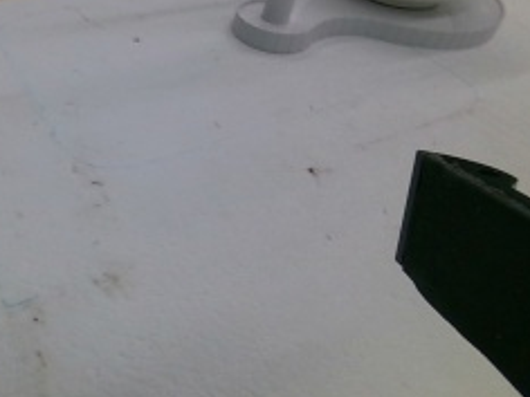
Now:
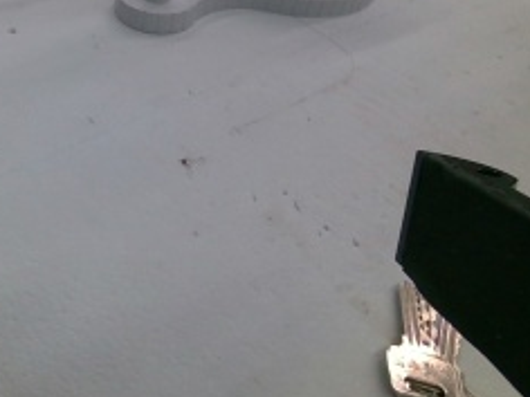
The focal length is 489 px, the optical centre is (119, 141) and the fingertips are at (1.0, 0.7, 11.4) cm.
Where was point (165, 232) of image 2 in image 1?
[297, 232]
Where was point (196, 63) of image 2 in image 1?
[315, 82]
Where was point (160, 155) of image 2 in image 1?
[287, 162]
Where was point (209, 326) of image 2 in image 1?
[350, 325]
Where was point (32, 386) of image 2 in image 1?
[180, 358]
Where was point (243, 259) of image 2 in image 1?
[379, 266]
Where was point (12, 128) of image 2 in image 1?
[144, 125]
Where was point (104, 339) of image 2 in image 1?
[246, 324]
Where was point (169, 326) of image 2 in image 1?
[309, 320]
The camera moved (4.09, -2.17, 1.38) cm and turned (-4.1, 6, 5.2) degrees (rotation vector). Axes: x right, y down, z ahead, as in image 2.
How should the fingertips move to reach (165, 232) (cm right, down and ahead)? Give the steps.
Match in image 1: (297, 232)
Lens distortion: small
Corrected for the turn = (297, 232) rotated by (4.1, -6, -5.2) degrees = (245, 180)
Disparity in x = 245 - 165 = 80 px
Pixels from centre = 245 - 119 = 126 px
Depth = (focal length * move right - pixels from centre * move ahead) / disparity = (489 * 4.09 - 126 * 1.38) / 80 = (2000.01 - 173.88) / 80 = 1826.13 / 80 = 22.8 cm
Right of the camera = (x - centre x) * depth / focal length = (165 - 119) * 22.8 / 489 = 2.1 cm
Down from the camera = (y - centre y) * depth / focal length = (232 - 141) * 22.8 / 489 = 4.2 cm
Offset = (right, down, depth) - fingertips = (2.1, 4.2, 22.8) - (1.0, 0.7, 11.4) = (1.1, 3.5, 11.4) cm
Would the fingertips close on that exact spot? no
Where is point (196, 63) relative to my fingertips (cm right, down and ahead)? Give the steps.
Match in image 1: (315, 82)
Lens distortion: small
Corrected for the turn = (315, 82) rotated by (4.1, -6, -5.2) degrees = (252, 34)
Disparity in x = 252 - 196 = 56 px
Pixels from centre = 252 - 119 = 133 px
Depth = (focal length * move right - pixels from centre * move ahead) / disparity = (489 * 4.09 - 133 * 1.38) / 56 = (2000.01 - 183.54) / 56 = 1816.47 / 56 = 32.4 cm
Right of the camera = (x - centre x) * depth / focal length = (196 - 119) * 32.4 / 489 = 5.1 cm
Down from the camera = (y - centre y) * depth / focal length = (63 - 141) * 32.4 / 489 = -5.2 cm
Offset = (right, down, depth) - fingertips = (5.1, -5.2, 32.4) - (1.0, 0.7, 11.4) = (4.1, -5.9, 21.0) cm
Would the fingertips close on that exact spot? no
